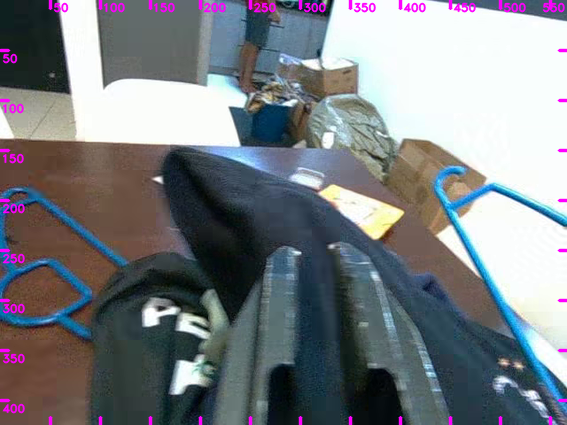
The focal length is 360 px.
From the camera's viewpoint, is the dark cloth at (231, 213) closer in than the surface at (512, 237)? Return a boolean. True
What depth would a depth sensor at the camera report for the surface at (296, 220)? 13 centimeters.
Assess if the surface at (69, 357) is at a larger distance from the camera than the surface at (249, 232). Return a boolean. True
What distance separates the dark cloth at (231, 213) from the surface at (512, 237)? 60 centimeters.
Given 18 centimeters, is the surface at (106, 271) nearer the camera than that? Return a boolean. False
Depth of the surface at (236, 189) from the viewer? 14 centimeters.
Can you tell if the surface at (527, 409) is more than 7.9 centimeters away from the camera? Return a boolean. True
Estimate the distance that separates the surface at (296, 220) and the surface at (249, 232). 2 centimeters.
